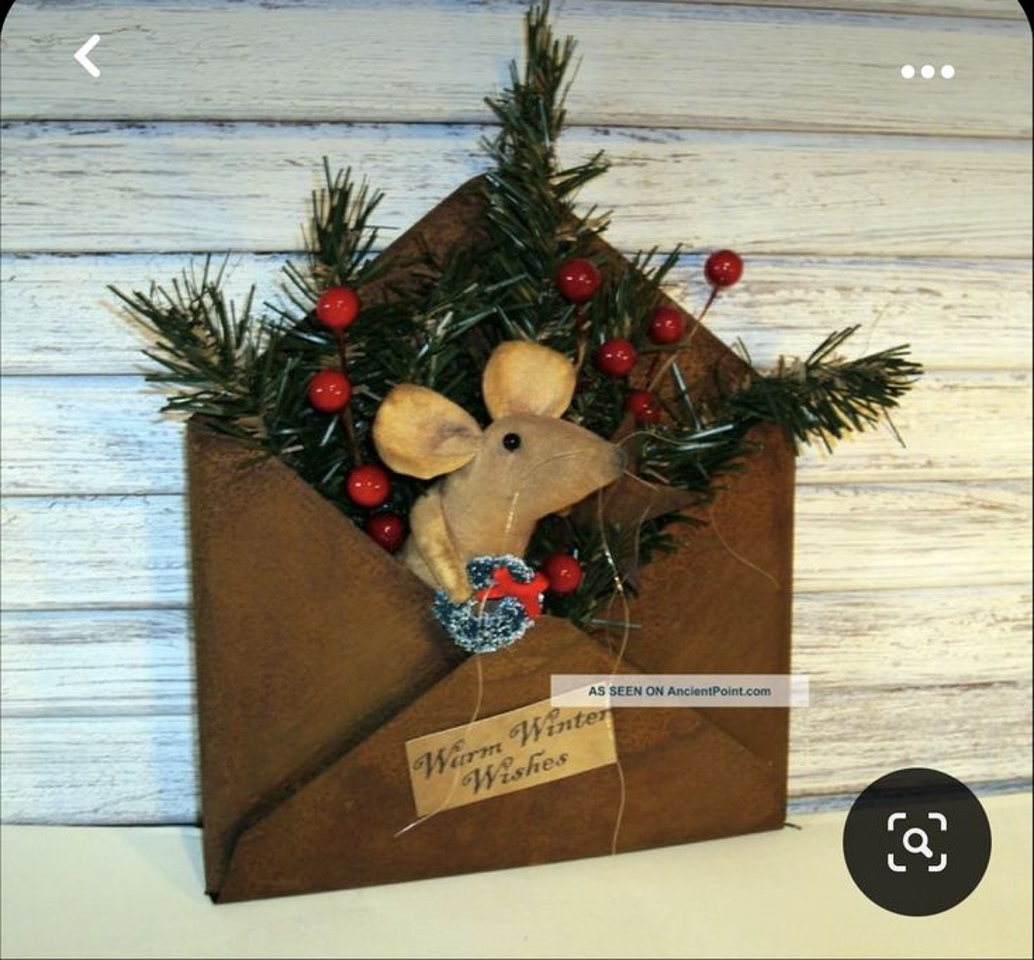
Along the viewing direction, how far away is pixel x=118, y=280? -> 71.3 centimeters, roughly.
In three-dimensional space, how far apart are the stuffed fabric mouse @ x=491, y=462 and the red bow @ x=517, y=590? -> That's roughly 5.1 centimeters.
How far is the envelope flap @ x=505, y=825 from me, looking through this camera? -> About 69.8 centimeters.
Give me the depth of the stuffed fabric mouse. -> About 64.6 centimeters from the camera.
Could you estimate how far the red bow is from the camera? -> The camera is 65.6 centimeters from the red bow.
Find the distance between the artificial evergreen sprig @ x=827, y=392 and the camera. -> I'd estimate 70.1 centimeters.
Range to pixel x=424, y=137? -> About 72.1 centimeters from the camera.
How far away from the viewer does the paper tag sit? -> I'd estimate 68.6 centimeters.
